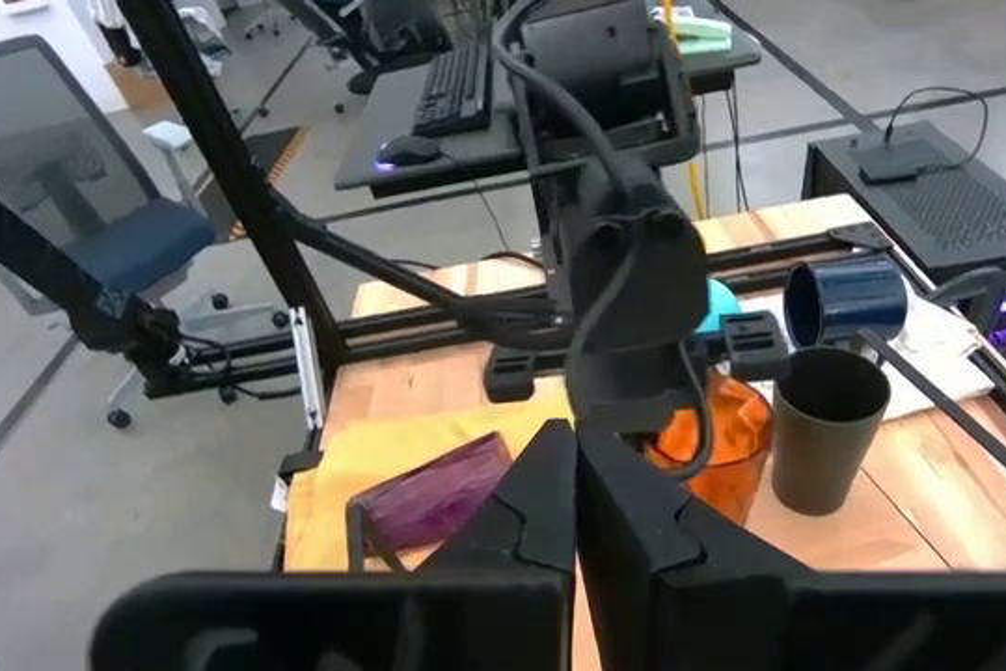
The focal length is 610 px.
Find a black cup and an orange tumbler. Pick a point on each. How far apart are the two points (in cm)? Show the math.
Black cup: at (835, 388), depth: about 47.0 cm
Orange tumbler: at (727, 401), depth: about 41.9 cm
Gap in the image plane: about 10.2 cm
Depth gap = 47.0 - 41.9 = 5.1 cm
Distance = sqrt(gap in the image plane^2 + depth gap^2) = sqrt(10.2^2 + 5.1^2) = 11.4 cm
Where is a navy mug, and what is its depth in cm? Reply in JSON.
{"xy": [844, 291], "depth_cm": 59.9}
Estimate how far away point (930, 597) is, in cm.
3.6
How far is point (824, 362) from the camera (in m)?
0.463
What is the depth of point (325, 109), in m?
4.020
